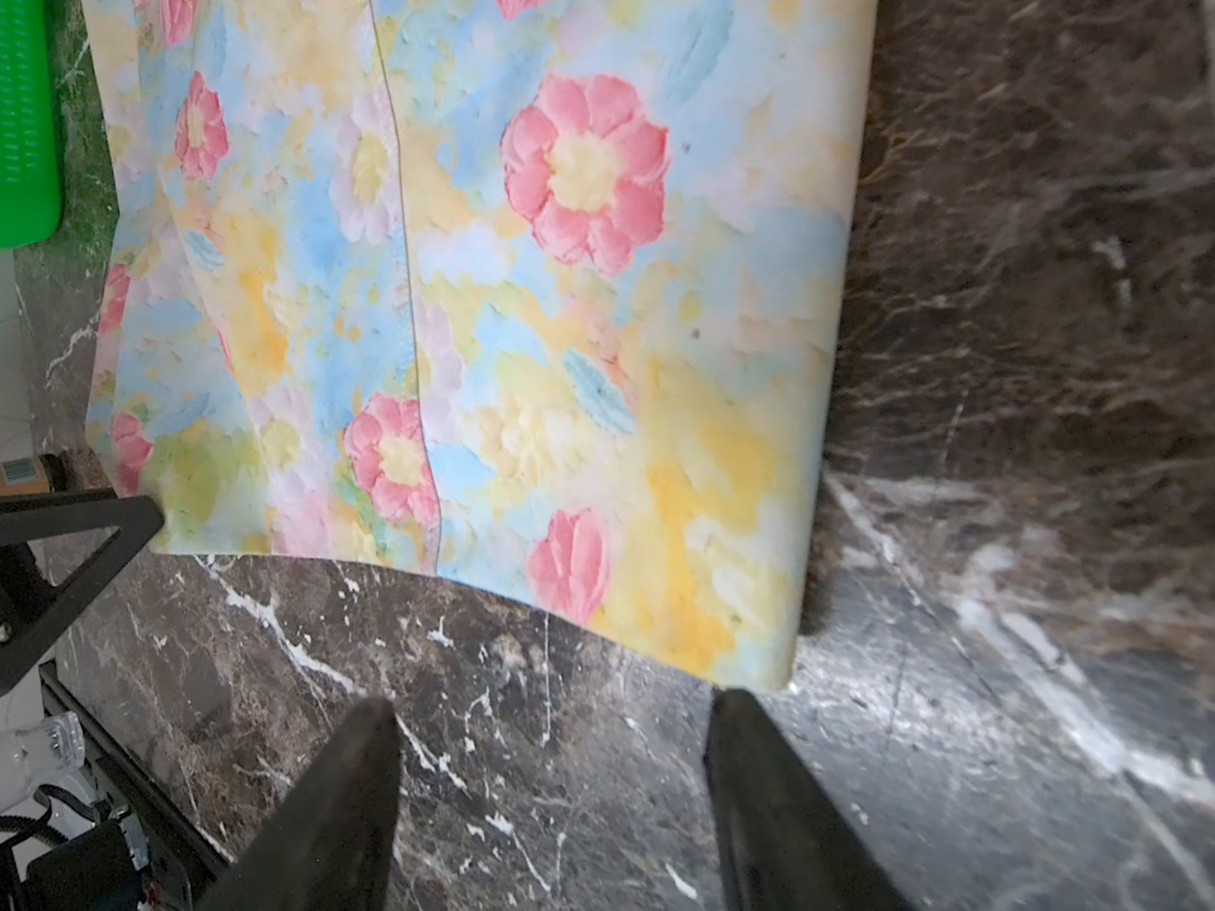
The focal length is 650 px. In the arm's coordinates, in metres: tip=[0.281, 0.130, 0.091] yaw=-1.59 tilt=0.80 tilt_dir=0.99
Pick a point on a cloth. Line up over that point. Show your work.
Cloth: pixel (481, 28)
Spot straight below the gripper: (727, 595)
Error right in the picture ≈ -0.073 m
Error up in the picture ≈ 0.129 m
Picture right, in the arm's axes = (cos(yaw), sin(yaw)) = (cos(-1.59), sin(-1.59)) = (-0.019, -1.000)
Picture up, in the arm's axes = (-sin(yaw), cos(yaw)) = (1.000, -0.019)
Move = error right × picture right + error up × picture up = -0.073 × (-0.019, -1.000) + 0.129 × (1.000, -0.019) = (0.130, 0.071) m
New position = tip + move = (0.281, 0.130) + (0.130, 0.071) = (0.411, 0.201) m
Distance to move = √(0.130² + 0.071²) = 0.148 m
Lined up before moving (within 0.02 m)? 0.148 ≥ 0.02, so no
